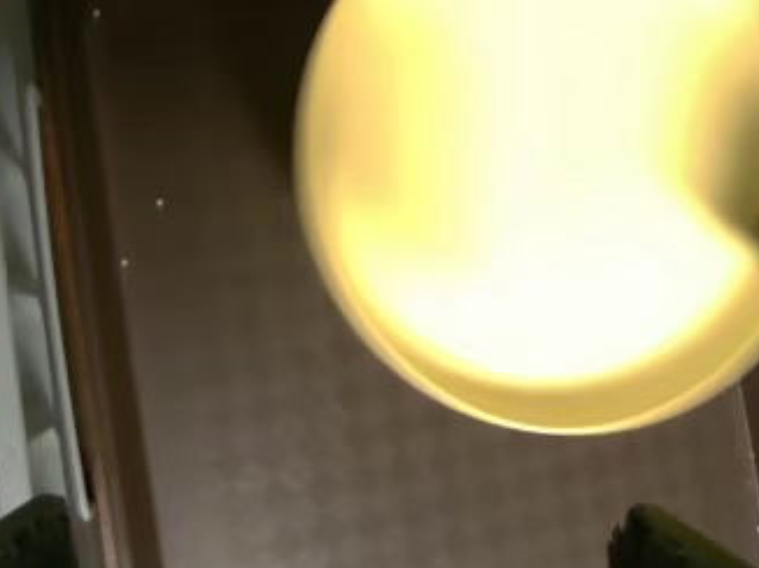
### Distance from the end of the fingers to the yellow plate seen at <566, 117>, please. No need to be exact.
20 centimetres.

